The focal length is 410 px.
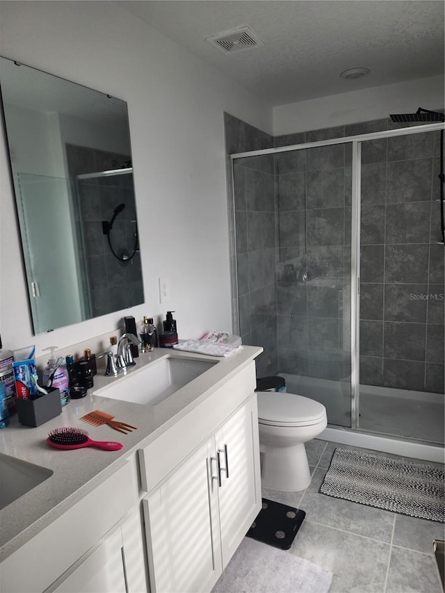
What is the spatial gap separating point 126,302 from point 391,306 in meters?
2.34

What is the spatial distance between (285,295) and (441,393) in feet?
4.93

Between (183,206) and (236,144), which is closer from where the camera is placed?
(183,206)

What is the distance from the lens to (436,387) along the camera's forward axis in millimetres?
3322

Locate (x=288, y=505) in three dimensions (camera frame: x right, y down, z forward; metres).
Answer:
(0.36, 1.13, 2.22)

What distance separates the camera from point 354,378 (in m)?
2.85

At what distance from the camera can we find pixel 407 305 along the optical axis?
10.9 feet

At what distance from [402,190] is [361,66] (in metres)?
0.96

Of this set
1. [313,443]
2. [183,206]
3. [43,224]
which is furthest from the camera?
[313,443]

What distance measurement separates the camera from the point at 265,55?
2.46 metres

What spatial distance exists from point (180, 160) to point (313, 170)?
3.30 ft

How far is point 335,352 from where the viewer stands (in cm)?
291

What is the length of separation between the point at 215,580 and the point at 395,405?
2191 mm

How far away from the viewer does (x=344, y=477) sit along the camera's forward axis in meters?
2.43

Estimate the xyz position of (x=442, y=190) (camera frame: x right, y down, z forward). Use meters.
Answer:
(1.63, -0.79, 3.05)

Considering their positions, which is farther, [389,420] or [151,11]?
[389,420]

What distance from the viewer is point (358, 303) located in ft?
9.00

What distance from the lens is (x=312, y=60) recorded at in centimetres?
258

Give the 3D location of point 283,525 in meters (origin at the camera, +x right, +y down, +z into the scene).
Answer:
(0.31, 1.15, 2.07)

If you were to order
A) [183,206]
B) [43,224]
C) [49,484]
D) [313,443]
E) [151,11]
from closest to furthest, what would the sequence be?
[49,484] < [43,224] < [151,11] < [183,206] < [313,443]

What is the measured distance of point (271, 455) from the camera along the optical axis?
2.40 meters

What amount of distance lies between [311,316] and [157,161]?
157 centimetres
